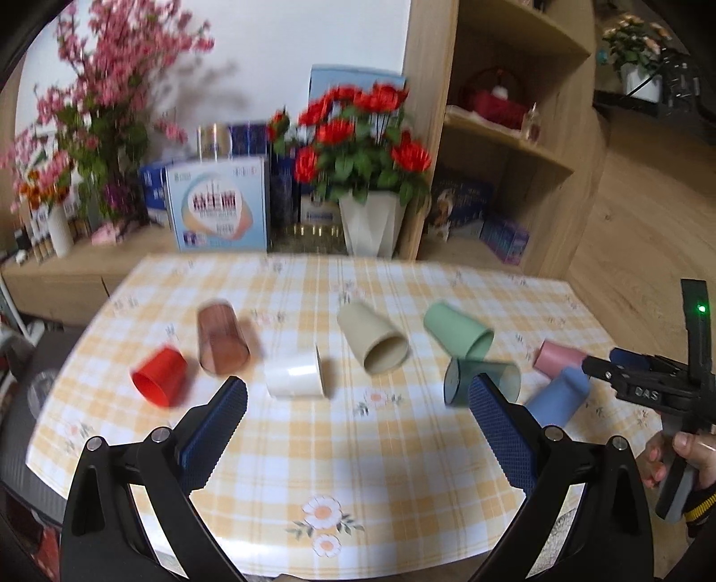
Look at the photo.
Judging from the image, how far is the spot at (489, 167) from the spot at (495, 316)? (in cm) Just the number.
61.1
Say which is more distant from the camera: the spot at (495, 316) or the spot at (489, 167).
spot at (489, 167)
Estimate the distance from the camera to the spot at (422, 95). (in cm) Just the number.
49.1
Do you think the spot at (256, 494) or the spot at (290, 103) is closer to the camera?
spot at (256, 494)
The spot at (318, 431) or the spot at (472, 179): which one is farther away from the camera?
spot at (472, 179)
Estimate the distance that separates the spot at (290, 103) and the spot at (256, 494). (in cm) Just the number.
93.2
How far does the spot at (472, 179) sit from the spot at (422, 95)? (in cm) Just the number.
40.5
